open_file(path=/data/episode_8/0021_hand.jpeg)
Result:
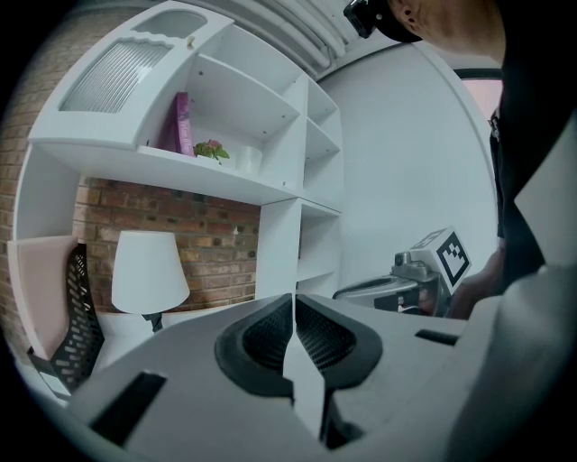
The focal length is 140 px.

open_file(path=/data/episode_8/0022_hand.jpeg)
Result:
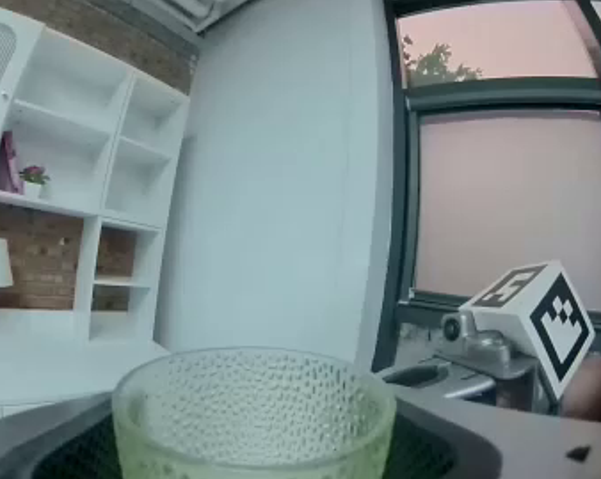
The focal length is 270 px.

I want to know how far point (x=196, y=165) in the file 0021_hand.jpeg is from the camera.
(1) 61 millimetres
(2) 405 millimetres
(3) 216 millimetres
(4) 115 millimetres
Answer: 3
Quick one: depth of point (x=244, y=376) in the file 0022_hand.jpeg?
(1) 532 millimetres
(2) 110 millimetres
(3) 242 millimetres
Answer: 2
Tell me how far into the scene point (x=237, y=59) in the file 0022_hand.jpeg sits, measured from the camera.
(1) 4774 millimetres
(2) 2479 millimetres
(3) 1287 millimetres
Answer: 3
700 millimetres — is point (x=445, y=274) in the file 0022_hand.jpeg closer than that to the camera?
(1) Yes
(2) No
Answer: 2
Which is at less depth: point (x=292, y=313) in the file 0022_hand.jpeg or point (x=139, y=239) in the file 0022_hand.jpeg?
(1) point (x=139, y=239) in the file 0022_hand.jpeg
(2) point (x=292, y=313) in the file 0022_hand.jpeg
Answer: 2
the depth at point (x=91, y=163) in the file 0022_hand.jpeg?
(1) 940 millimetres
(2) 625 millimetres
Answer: 1
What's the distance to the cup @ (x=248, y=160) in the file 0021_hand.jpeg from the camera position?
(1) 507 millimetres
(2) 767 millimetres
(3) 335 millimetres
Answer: 3
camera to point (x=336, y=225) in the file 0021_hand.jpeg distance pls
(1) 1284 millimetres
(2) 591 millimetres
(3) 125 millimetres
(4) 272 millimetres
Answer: 2
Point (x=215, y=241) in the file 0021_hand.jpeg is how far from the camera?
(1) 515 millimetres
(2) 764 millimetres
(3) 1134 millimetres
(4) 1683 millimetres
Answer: 1
